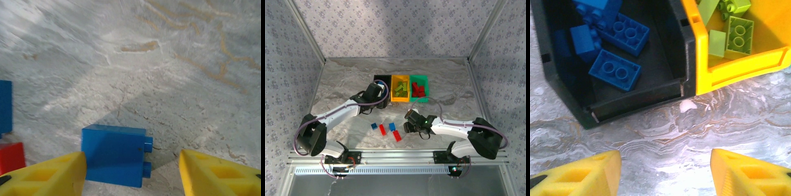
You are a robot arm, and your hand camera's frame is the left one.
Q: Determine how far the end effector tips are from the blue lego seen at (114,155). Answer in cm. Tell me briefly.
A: Measured from the fingertips, the blue lego seen at (114,155) is 1.1 centimetres away.
